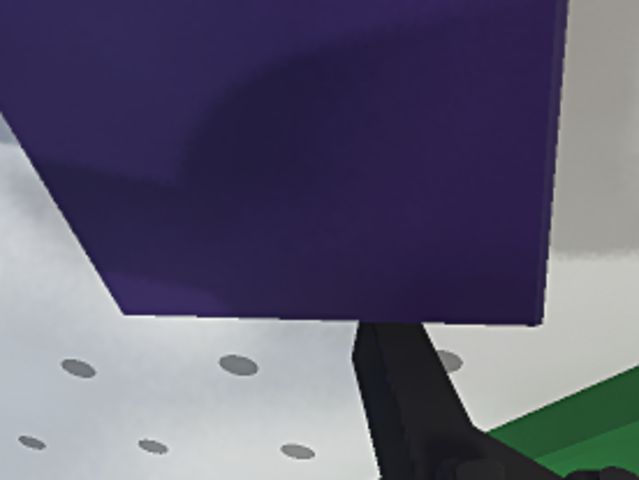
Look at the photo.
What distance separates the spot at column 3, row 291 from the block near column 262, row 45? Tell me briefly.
Close to 13.6cm.
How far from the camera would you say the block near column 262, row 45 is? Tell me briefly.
Around 7.0cm.
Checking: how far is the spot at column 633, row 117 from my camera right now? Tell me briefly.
It's 12.1cm away.
